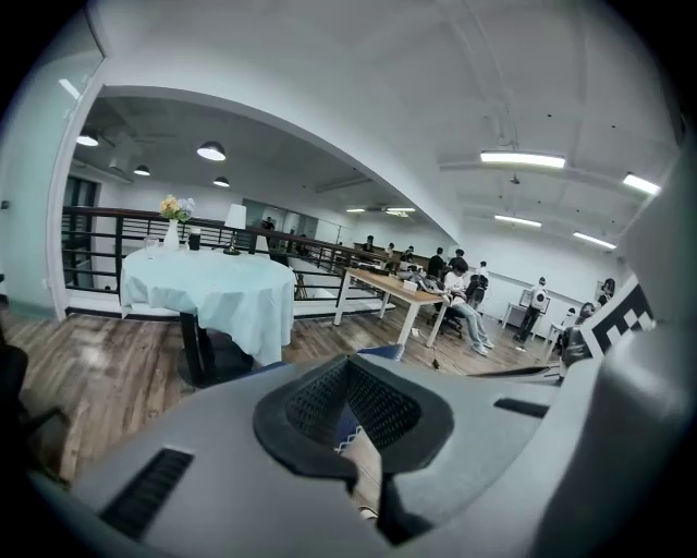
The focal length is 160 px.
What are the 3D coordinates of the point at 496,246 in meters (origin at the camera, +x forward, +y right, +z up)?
(4.258, 4.925, 0.938)

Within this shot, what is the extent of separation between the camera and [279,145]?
12.178 ft

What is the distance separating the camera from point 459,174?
3174 mm

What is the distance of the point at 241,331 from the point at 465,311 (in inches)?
119.98

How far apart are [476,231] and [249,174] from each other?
8.157m

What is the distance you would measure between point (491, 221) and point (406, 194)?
4.184m

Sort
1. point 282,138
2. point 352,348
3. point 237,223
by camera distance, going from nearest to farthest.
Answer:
point 237,223 → point 352,348 → point 282,138

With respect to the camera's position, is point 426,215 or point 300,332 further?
point 426,215

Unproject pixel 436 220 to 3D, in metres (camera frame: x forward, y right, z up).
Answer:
(3.682, 2.243, 1.361)

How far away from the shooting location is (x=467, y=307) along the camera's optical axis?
2383mm

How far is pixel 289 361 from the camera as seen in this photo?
1.231m

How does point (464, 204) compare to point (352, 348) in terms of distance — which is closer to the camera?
point (352, 348)

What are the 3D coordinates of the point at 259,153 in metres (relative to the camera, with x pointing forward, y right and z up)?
(4.105, -2.684, 3.828)

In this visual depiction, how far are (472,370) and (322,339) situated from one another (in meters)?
1.860

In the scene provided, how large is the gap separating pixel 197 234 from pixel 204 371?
959 millimetres

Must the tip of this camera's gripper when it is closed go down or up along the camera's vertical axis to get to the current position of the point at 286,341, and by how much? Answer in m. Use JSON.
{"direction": "down", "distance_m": 0.345}

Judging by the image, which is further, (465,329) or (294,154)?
(294,154)

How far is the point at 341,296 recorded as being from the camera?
2.029 meters

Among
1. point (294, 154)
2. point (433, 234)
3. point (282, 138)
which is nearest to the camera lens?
point (282, 138)

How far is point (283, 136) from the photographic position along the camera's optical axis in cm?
329.6

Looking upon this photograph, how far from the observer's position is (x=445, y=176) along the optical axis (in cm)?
340.2

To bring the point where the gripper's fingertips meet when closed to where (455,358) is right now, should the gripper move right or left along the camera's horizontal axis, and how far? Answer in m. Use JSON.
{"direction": "right", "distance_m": 1.435}

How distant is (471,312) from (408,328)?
6.082 feet

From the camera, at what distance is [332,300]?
243.5cm

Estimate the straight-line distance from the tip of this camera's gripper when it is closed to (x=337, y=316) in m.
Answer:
2.005

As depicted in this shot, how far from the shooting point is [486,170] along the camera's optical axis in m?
2.478

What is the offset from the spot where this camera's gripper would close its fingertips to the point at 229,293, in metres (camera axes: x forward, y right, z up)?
(0.419, -0.434, -0.014)
